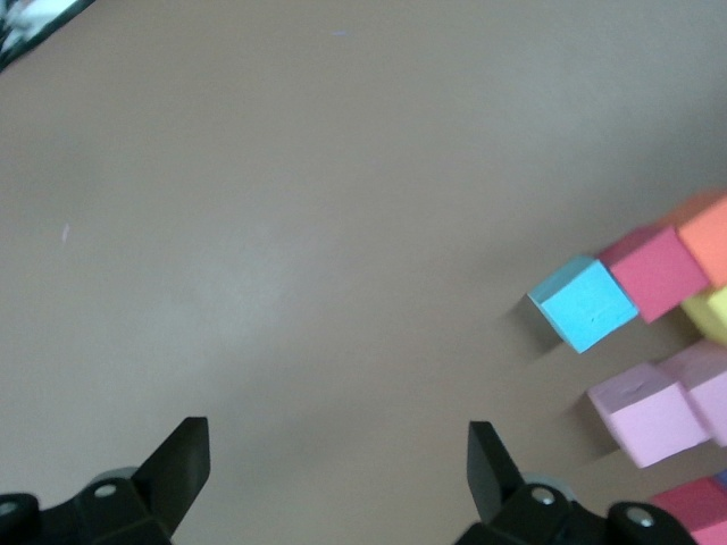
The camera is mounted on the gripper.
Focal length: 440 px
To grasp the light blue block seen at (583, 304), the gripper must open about 6.6 centimetres.
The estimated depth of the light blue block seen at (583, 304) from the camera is 38.4 centimetres.
